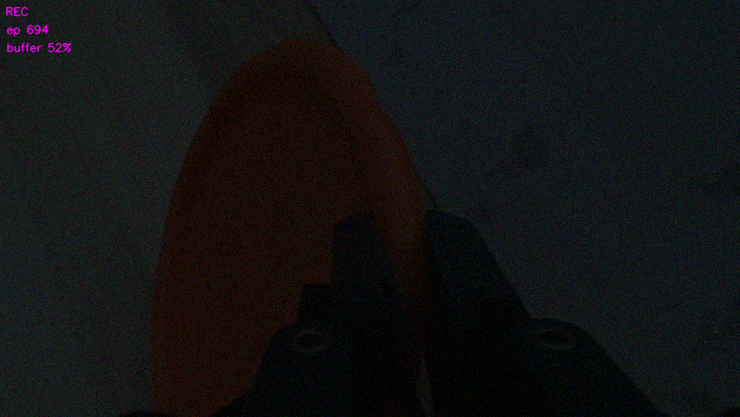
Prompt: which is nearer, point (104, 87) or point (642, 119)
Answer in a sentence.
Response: Point (642, 119) is in front.

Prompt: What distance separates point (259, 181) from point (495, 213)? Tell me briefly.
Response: approx 4.4 in

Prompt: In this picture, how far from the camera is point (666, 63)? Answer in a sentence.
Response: The camera is 6.1 in from point (666, 63).

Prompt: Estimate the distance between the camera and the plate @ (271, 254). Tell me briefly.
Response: 7.1 in.

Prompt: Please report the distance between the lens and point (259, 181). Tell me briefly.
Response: Close to 7.4 in.

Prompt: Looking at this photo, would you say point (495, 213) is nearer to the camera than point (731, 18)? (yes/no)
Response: no

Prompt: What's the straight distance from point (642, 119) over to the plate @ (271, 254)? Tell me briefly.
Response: About 5.1 in.

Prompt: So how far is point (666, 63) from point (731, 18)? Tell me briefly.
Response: About 0.8 in.

